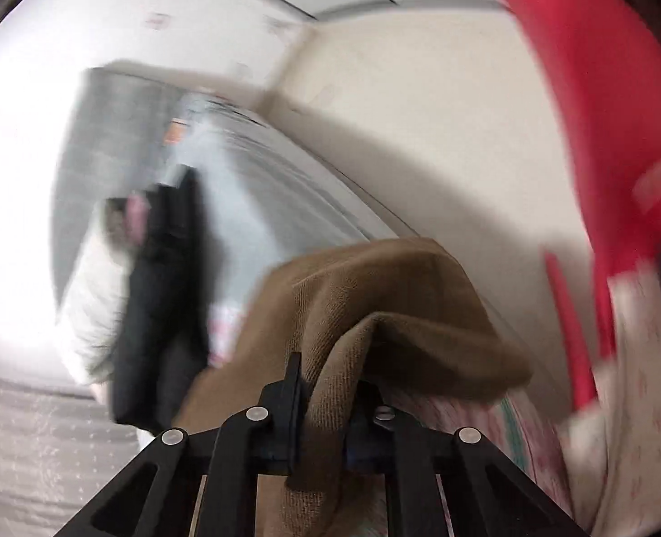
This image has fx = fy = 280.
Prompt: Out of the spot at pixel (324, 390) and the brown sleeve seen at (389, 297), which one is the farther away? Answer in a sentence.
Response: Out of the spot at pixel (324, 390) and the brown sleeve seen at (389, 297), the one further from the camera is the brown sleeve seen at (389, 297).

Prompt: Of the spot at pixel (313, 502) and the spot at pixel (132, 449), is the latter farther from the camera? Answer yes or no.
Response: Yes

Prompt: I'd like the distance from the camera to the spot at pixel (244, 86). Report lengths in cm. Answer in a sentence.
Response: From where the picture was taken, the spot at pixel (244, 86) is about 122.9 cm away.

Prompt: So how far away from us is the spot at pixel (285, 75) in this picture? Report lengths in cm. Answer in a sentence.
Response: The z-distance from the camera to the spot at pixel (285, 75) is 129.5 cm.

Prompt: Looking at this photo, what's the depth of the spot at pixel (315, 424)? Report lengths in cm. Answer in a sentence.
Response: The picture puts the spot at pixel (315, 424) at a depth of 7.3 cm.

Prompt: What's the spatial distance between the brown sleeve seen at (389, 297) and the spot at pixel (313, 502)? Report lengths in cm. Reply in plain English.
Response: Straight-line distance, the brown sleeve seen at (389, 297) to the spot at pixel (313, 502): 8.0 cm.

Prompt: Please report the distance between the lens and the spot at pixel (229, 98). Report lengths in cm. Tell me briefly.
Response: The spot at pixel (229, 98) sits 123.6 cm from the camera.

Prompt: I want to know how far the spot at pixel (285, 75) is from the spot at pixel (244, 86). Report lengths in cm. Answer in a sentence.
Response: The actual distance between the spot at pixel (285, 75) and the spot at pixel (244, 86) is close to 23.8 cm.

